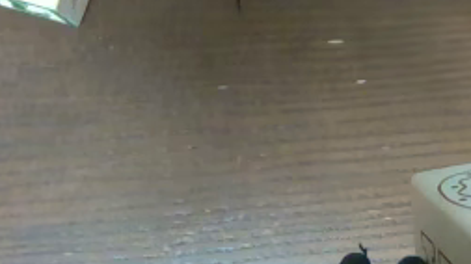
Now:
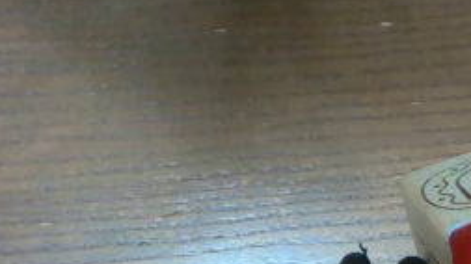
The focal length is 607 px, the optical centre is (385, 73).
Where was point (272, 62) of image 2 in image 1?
[266, 113]
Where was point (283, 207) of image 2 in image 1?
[274, 238]
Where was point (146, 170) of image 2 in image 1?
[156, 206]
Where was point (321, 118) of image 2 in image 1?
[306, 161]
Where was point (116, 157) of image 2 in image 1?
[131, 195]
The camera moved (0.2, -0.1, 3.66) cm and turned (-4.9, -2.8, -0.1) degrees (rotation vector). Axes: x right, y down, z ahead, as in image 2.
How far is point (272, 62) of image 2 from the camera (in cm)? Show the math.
Match in image 1: (266, 113)
Lens distortion: small
Without the rotation = (266, 113) rotated by (4.9, 2.8, 0.1) degrees = (297, 61)
Parallax in x = 297 - 272 = 25 px
Pixels from centre = 297 - 385 = -88 px
Depth = (focal length * move right - pixels from centre * move ahead) / parallax = (607 * 0.2 - (-88) * 3.66) / 25 = (121.4 - (-322.08)) / 25 = 443.48 / 25 = 17.7 cm
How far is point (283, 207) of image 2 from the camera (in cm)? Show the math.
Match in image 1: (274, 238)
Lens distortion: small
Without the rotation = (274, 238) rotated by (4.9, 2.8, 0.1) degrees = (306, 182)
Parallax in y = 182 - 207 = -25 px
Pixels from centre = 182 - 73 = 109 px
Depth = (focal length * move down - pixels from centre * move ahead) / parallax = (607 * (-0.1) - 109 * 3.66) / (-25) = (-60.7 - 398.94) / (-25) = -459.64 / (-25) = 18.4 cm
